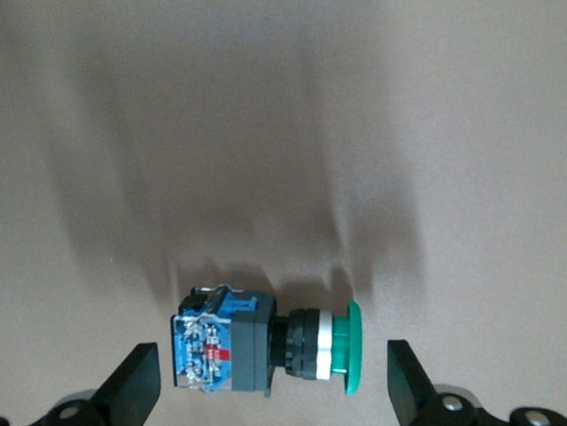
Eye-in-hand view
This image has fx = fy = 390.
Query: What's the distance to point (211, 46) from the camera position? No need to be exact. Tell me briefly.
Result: Close to 0.16 metres.
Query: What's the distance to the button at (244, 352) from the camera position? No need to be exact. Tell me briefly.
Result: Close to 0.16 metres.
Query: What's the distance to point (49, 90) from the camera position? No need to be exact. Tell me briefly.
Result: Close to 0.17 metres.
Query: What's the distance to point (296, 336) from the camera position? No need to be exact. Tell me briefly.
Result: Close to 0.16 metres.
